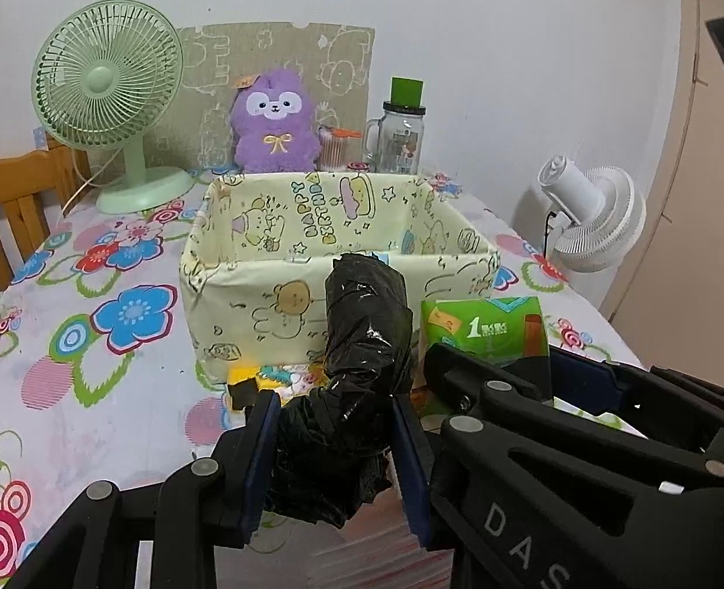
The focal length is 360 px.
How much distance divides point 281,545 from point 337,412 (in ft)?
0.390

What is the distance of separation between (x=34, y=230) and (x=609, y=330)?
0.995m

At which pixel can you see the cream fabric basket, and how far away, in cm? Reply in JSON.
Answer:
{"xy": [269, 297], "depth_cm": 18.7}

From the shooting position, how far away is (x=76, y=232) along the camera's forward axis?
38.5 cm

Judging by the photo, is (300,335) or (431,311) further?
(300,335)

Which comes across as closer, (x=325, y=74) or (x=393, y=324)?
(x=393, y=324)

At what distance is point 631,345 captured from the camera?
1.065 meters

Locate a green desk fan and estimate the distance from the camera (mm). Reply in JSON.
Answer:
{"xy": [113, 99], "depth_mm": 315}

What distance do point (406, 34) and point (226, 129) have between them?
0.395 metres

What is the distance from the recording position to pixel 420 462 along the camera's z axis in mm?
73

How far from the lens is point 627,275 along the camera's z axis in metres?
1.049

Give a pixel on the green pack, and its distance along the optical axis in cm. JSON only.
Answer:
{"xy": [484, 329], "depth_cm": 13.6}

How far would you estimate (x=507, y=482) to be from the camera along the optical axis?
0.156 feet

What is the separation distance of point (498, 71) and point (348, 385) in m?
0.813

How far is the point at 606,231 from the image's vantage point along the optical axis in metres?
0.645

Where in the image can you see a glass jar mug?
[400,140]

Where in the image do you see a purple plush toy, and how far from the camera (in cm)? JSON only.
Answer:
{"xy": [275, 125], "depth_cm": 50.2}

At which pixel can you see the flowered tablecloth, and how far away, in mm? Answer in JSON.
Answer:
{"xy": [54, 367], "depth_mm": 210}

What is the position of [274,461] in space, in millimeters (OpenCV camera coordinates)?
(-24, 48, 92)

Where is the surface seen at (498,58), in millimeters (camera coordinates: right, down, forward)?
(311, -519, 622)

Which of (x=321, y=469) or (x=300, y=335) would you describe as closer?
(x=321, y=469)

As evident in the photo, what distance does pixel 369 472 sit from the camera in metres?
0.097

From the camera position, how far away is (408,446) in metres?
0.082
